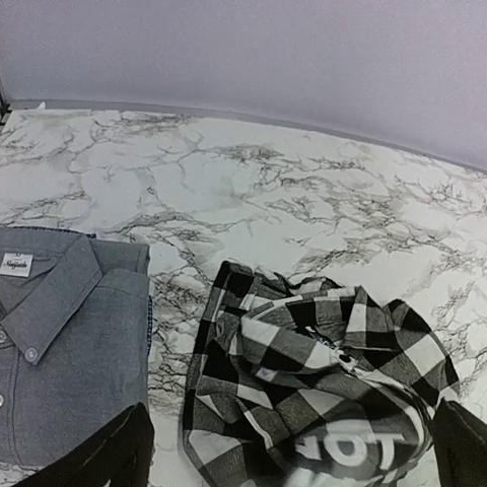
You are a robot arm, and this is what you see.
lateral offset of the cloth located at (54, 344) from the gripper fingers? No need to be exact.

Left by 20 cm.

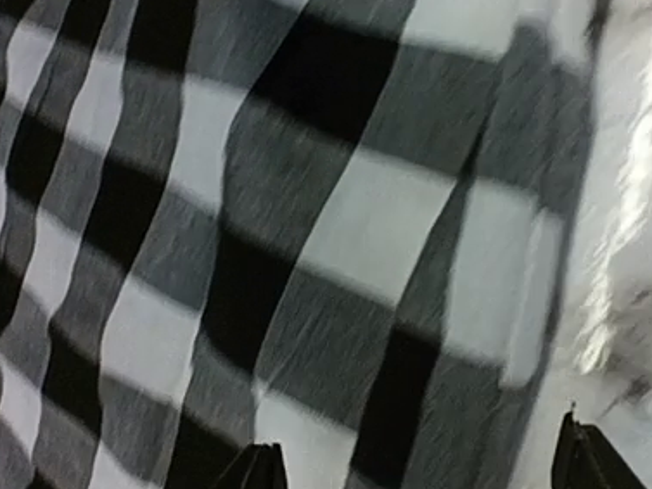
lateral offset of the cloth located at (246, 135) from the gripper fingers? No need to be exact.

Left by 5 cm.

